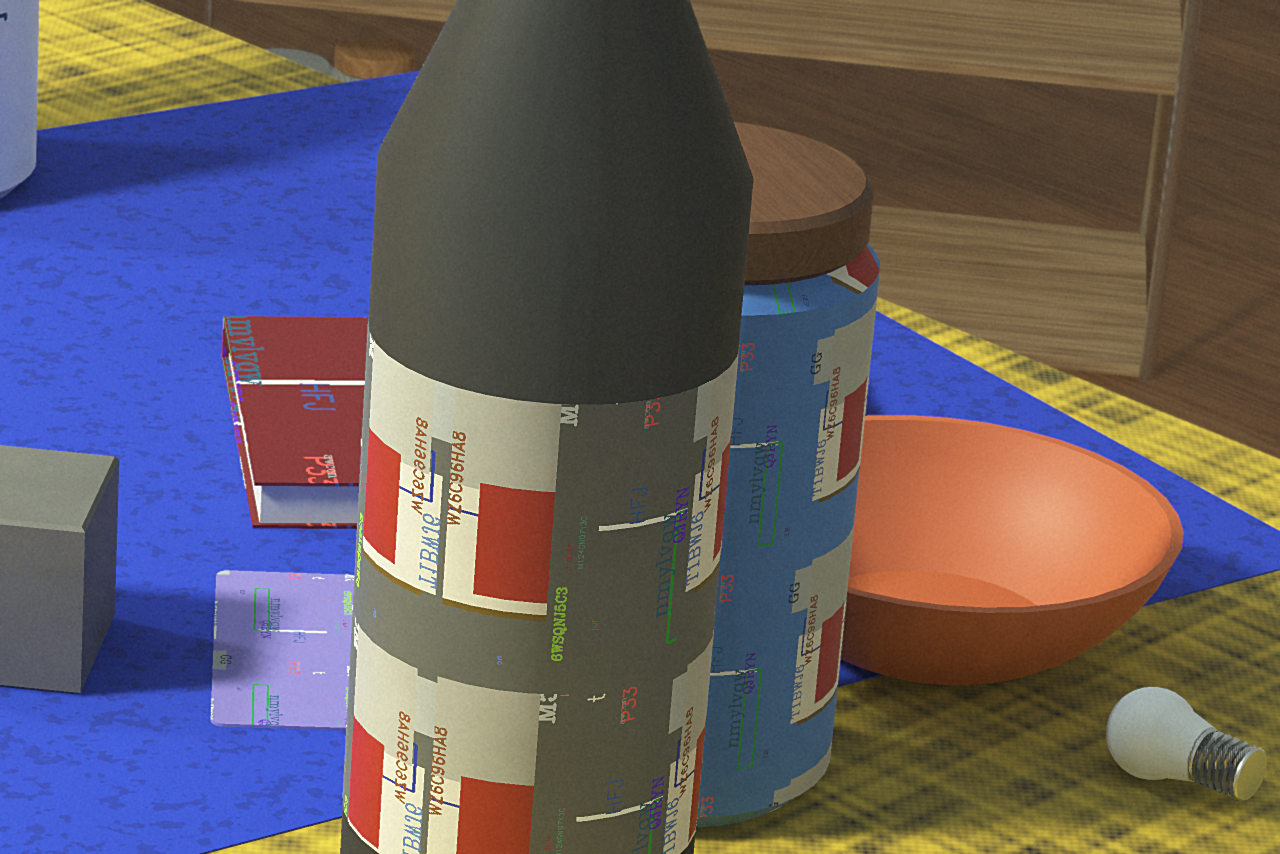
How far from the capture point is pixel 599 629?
89.9cm

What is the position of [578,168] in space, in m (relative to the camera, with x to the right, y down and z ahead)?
(-0.012, -0.050, 0.863)

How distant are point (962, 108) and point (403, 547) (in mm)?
2730

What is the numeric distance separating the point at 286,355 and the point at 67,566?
0.644 ft

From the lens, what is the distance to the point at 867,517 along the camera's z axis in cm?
117.0

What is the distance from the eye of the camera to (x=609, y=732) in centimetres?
91.0

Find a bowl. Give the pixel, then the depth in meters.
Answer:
[994,550], 1.168 meters

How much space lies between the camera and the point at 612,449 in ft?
2.90

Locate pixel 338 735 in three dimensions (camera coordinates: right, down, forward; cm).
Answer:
(-7.2, 7.4, 106.5)

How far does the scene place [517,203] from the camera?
2.833 ft

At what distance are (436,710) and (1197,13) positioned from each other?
2144mm

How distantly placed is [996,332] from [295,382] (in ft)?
6.35

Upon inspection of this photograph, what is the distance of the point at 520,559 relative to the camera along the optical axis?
0.89 m

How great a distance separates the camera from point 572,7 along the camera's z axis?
2.831 ft

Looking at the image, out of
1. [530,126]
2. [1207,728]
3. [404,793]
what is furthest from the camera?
[1207,728]

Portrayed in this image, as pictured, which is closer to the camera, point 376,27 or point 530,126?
point 530,126

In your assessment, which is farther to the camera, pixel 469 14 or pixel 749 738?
pixel 749 738

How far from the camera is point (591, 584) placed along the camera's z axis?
2.933 ft
